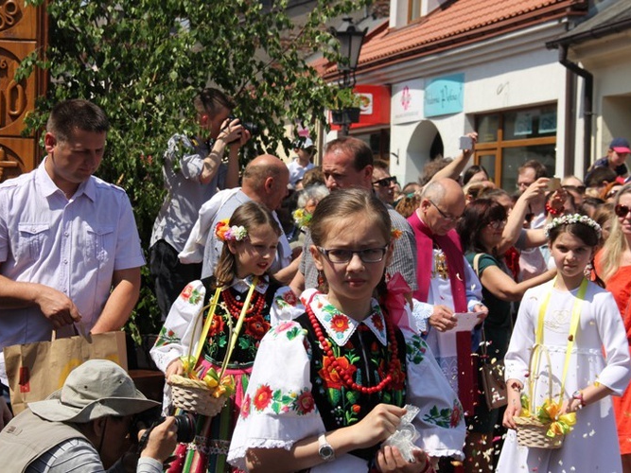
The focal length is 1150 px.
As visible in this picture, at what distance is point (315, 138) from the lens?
365 inches

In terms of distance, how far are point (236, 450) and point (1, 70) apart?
4.18 m

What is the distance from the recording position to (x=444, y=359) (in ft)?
22.4

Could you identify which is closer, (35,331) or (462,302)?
(35,331)

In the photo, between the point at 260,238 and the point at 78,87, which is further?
the point at 78,87

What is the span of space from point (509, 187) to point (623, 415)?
480 inches

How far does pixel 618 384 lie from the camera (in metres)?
5.98

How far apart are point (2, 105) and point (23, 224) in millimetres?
2211

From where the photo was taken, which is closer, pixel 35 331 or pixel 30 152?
pixel 35 331

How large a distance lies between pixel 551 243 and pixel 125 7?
12.0 ft

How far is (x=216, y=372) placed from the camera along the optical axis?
206 inches

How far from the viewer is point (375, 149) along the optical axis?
84.4 ft

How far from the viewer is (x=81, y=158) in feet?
16.3

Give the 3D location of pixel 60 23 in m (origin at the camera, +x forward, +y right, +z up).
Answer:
(8.02, -1.79, 1.49)

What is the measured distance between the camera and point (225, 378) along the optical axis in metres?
5.25

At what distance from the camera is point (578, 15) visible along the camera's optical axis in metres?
16.8

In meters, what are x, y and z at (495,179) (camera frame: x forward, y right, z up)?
(19.64, 3.08, 0.98)

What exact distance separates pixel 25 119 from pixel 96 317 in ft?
7.24

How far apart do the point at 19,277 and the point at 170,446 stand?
1.34 meters

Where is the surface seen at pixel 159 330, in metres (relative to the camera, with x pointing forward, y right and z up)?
(8.30, -1.13, -0.68)

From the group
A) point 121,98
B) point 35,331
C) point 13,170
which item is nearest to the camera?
point 35,331

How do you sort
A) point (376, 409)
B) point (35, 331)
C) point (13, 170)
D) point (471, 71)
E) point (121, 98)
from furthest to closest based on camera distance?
point (471, 71) > point (121, 98) > point (13, 170) > point (35, 331) > point (376, 409)

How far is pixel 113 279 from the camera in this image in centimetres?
532
